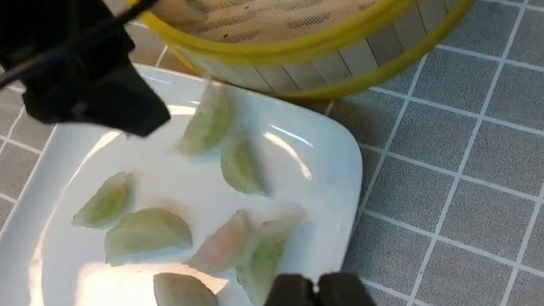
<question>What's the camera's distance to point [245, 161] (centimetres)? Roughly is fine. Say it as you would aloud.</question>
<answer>forty-eight centimetres</answer>
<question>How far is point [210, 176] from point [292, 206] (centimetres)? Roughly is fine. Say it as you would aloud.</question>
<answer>six centimetres</answer>
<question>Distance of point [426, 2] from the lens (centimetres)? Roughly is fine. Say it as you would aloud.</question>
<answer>forty-three centimetres</answer>
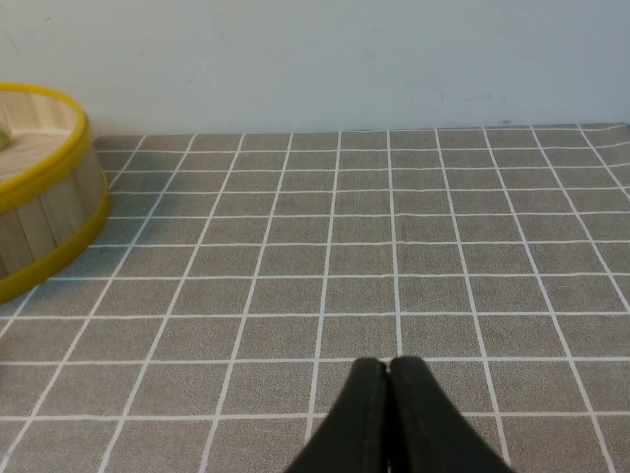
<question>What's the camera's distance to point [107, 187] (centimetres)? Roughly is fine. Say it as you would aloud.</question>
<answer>fifty centimetres</answer>
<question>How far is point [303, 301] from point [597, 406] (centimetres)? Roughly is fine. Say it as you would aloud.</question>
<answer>eighteen centimetres</answer>
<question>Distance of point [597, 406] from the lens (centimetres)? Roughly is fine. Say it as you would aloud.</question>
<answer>thirty centimetres</answer>
